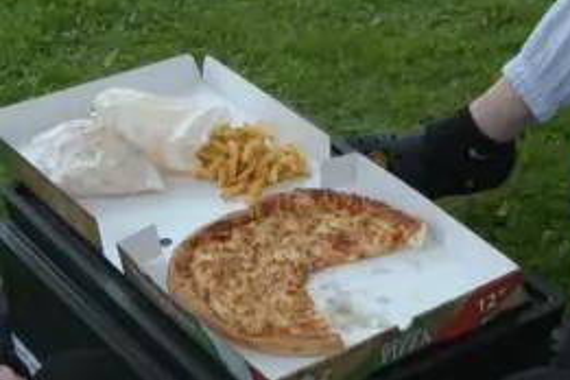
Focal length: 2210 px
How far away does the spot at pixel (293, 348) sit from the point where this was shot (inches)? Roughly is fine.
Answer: 93 in
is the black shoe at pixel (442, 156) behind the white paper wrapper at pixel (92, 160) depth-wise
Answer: Yes
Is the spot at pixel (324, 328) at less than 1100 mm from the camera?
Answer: No
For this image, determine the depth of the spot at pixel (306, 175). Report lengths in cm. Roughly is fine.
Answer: 268 cm
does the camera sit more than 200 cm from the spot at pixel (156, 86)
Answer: Yes
